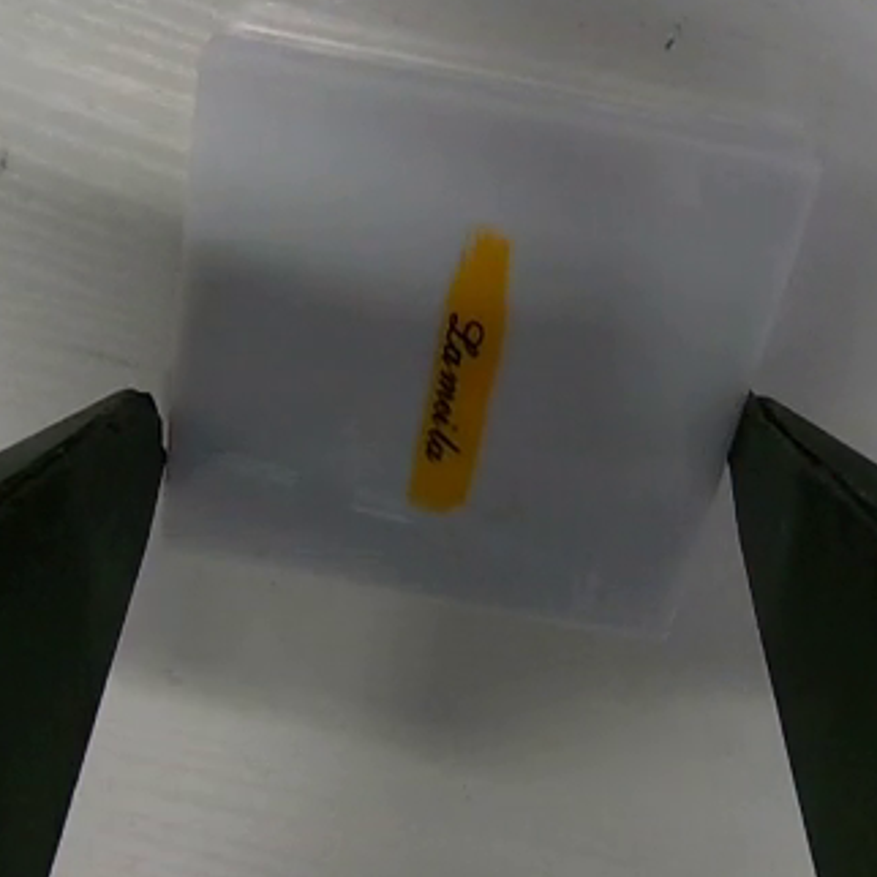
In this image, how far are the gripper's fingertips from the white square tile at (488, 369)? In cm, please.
1 cm

